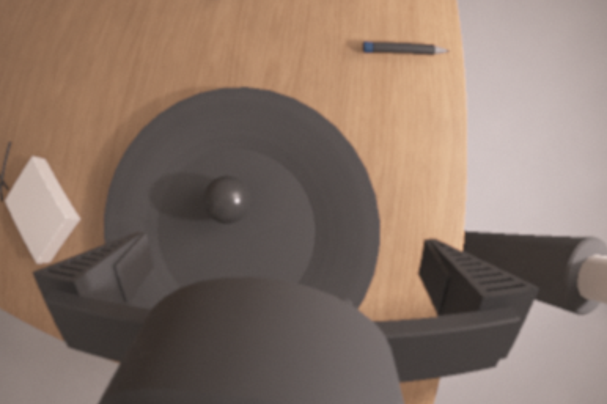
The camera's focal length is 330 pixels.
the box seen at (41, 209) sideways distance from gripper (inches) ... left: 11.3
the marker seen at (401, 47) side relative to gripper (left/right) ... right
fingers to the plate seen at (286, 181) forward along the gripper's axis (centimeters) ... 17.5
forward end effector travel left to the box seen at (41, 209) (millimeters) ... 147
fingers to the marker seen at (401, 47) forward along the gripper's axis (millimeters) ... 222
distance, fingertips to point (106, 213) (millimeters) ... 248
